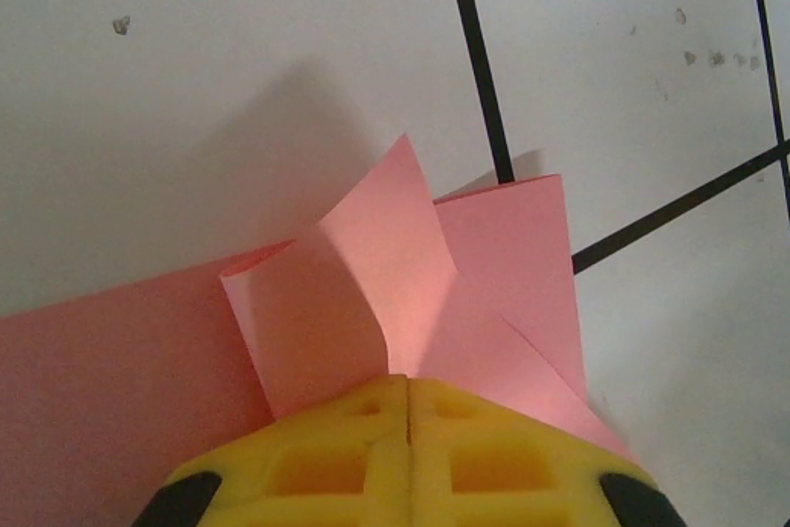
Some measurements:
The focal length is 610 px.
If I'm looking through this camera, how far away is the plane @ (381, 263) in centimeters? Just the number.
9.0

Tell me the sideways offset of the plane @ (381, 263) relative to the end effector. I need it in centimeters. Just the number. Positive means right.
-0.3

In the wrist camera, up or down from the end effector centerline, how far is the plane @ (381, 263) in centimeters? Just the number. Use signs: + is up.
+2.2

